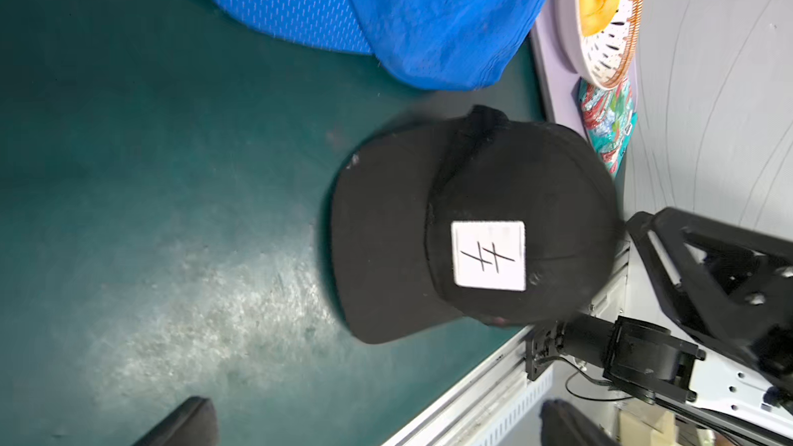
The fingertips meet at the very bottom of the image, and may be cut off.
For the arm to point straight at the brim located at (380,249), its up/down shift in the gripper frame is 42 millimetres down.
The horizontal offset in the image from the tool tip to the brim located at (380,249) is 3 millimetres right.
